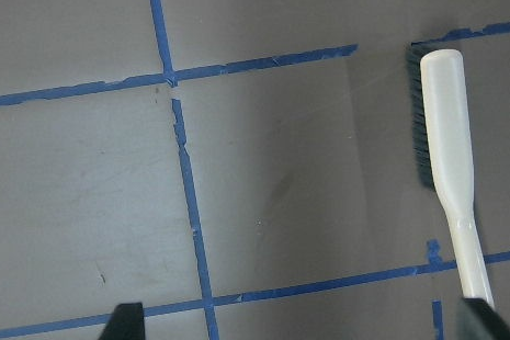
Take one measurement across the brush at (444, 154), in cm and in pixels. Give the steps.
Physical size ≈ 22.3 cm
Opposite edges: (431, 50), (462, 290)
Size in pixels = sqrt((462 - 431)^2 + (290 - 50)^2) = 242 px
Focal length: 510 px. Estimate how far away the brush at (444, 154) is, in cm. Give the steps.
Depth = focal length * physical size / size in pixels = 510 * 22.3 / 242 = 47.0 cm
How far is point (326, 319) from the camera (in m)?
0.542
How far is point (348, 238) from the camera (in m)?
0.527
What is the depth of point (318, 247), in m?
0.528
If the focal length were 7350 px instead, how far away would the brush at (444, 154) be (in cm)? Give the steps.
Depth = focal length * physical size / size in pixels = 7350 * 22.3 / 242 = 677.3 cm
